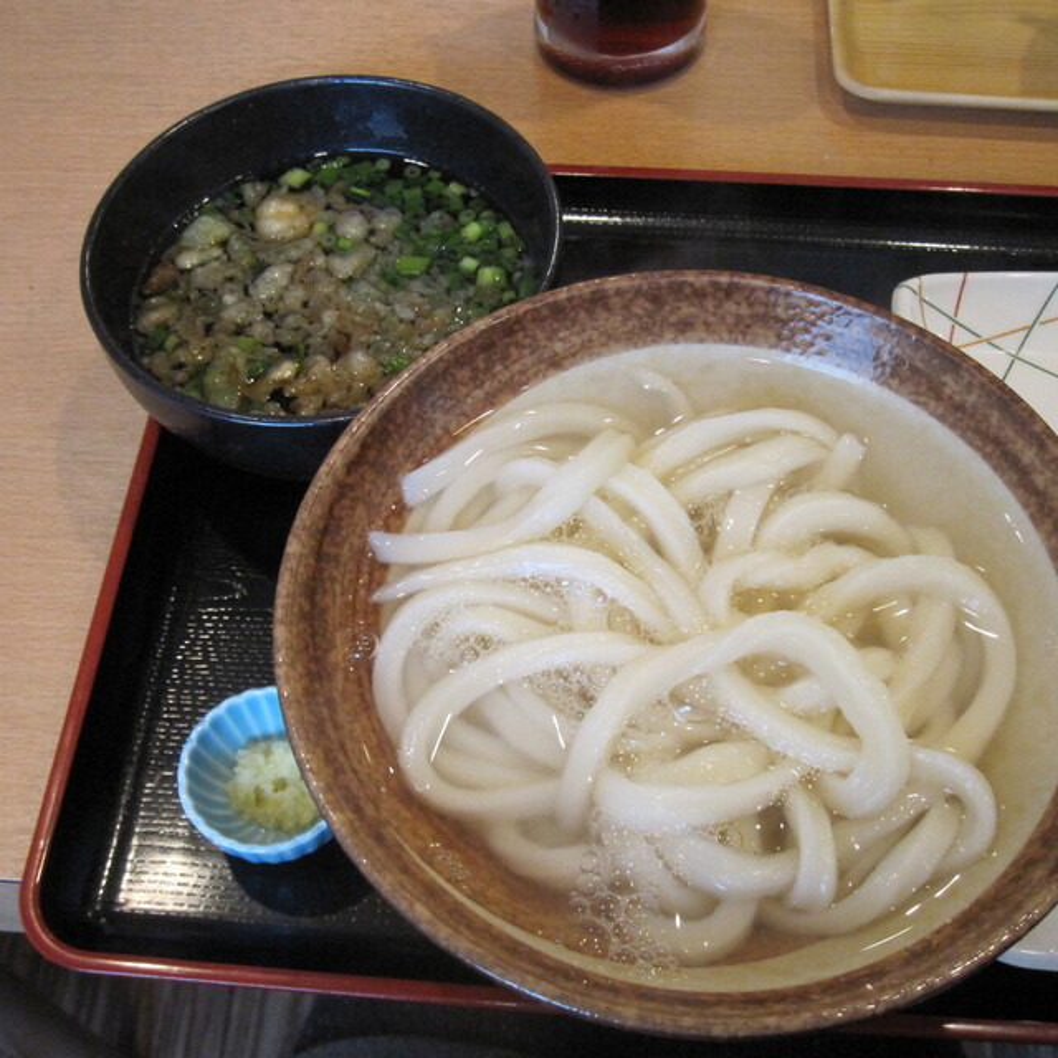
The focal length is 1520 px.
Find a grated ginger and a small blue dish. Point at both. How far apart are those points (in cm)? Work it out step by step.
Grated ginger: pixel (271, 787), depth ≈ 42.6 cm
Small blue dish: pixel (220, 769), depth ≈ 43.0 cm
Difference in the image plane ≈ 1.6 cm
Depth difference = 43.0 - 42.6 = 0.4 cm
Straight-line distance = √(difference in the image plane² + depth difference²) = √(1.6² + 0.4²) = 1.6 cm
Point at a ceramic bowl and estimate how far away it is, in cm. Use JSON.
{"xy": [270, 152], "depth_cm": 50.4}
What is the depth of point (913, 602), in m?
0.39
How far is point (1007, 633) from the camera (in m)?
0.38
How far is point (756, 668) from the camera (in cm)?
38.3
